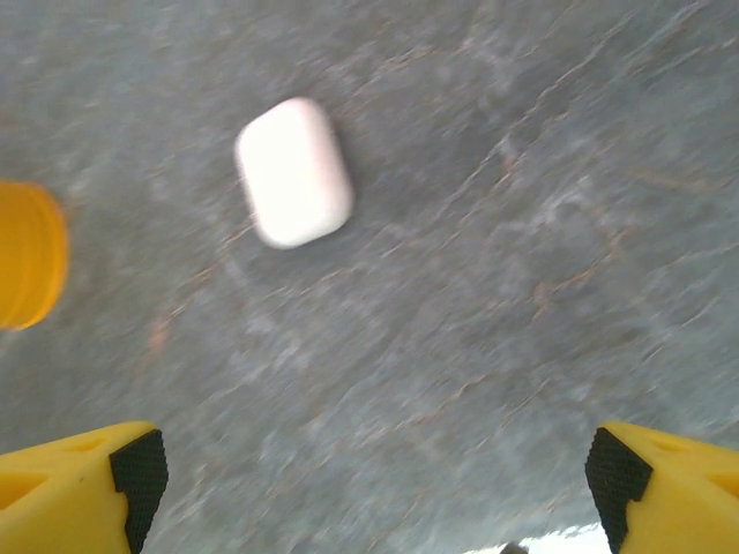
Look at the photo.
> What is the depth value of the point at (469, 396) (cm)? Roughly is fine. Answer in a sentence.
It's roughly 18 centimeters from the lens.
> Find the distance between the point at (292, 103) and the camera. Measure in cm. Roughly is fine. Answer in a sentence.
I'd say 19 centimeters.
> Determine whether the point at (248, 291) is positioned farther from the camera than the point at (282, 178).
yes
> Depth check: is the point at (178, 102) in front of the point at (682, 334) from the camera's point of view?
no
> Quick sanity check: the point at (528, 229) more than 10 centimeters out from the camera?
yes
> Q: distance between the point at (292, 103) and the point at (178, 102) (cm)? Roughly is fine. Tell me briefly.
9 centimeters or so.
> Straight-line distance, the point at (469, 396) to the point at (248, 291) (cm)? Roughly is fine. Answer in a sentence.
My estimate is 11 centimeters.
